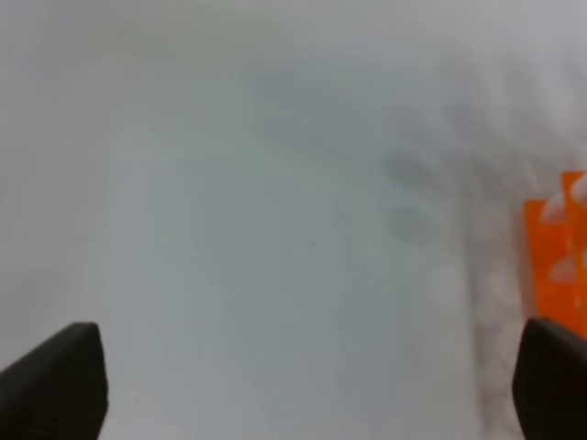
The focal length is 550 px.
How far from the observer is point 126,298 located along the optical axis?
285 mm

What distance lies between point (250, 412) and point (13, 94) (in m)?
0.224

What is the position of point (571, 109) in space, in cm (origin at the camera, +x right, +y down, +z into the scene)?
(16.4, -6.7, 33.8)

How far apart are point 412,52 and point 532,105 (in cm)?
7.8

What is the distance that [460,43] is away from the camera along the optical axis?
1.139ft

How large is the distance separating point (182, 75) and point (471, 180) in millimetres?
180

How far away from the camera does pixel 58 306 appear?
0.928ft

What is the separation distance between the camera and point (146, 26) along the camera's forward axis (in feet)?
1.129

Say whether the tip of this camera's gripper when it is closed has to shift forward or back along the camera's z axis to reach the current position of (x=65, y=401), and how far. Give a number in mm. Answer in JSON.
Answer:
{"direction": "back", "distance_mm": 31}

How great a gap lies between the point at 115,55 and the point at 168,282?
14.6 centimetres

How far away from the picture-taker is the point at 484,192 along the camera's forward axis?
31.4 centimetres

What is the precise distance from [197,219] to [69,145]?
0.281 ft

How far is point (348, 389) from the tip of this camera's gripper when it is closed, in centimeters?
16.2

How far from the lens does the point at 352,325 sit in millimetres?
286

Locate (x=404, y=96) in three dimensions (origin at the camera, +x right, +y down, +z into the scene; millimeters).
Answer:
(63, -75, 334)

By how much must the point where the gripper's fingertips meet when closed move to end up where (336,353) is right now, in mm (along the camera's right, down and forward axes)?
(15, 36, 157)

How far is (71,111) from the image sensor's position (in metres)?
0.322

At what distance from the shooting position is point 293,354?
0.280m

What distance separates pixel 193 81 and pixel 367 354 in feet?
0.613

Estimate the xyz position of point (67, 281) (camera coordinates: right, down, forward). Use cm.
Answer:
(-11.8, 3.1, 28.7)

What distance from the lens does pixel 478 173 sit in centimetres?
31.8

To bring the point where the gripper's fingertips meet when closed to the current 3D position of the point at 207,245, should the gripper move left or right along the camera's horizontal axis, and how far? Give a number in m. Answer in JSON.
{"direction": "left", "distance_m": 0.052}
